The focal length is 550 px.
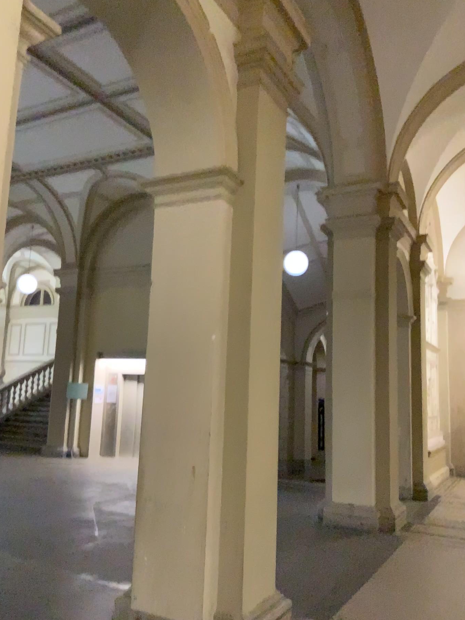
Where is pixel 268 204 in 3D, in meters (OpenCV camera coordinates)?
(0.27, -0.81, 4.23)

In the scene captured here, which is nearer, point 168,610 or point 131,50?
point 168,610

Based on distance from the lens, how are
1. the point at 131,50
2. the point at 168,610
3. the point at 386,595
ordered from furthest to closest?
the point at 386,595 > the point at 131,50 > the point at 168,610

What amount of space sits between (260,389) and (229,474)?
26.3 inches

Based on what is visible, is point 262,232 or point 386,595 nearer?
point 262,232

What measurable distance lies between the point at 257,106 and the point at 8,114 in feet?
8.38

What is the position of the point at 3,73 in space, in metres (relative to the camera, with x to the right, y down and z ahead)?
(-0.84, -0.87, 2.02)

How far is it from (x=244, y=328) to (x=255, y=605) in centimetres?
189

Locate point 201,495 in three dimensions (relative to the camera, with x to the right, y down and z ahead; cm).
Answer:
(-20, 120, 357)

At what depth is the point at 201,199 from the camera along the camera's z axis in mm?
3923

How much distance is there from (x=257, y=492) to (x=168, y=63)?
121 inches

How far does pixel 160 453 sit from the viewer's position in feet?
12.4

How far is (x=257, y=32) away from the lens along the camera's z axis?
4.18 metres

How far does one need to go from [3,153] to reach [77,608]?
3.48m

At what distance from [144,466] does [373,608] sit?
7.01 ft

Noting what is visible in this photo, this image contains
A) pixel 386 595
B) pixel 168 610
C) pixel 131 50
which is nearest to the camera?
pixel 168 610

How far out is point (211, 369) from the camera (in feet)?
12.2

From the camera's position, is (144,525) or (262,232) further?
(262,232)

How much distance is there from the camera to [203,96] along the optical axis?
12.7 ft

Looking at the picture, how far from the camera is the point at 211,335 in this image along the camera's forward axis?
3.74 m

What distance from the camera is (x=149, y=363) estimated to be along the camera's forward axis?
3944 millimetres

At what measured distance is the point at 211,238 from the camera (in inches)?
152

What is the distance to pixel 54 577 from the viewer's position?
14.8 ft
